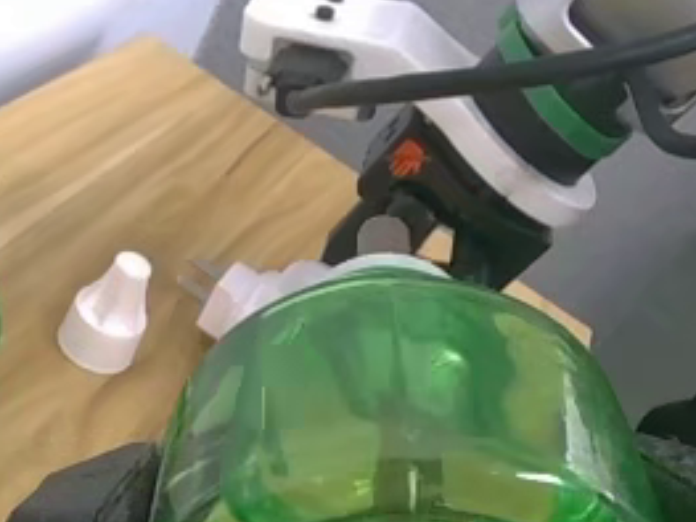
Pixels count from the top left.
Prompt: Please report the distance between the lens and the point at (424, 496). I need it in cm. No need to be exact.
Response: 7 centimeters

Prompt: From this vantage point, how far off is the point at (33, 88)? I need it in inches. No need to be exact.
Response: 19 inches

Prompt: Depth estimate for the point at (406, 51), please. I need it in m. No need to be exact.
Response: 0.29 meters

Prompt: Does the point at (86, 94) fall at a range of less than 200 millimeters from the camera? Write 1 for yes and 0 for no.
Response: 0

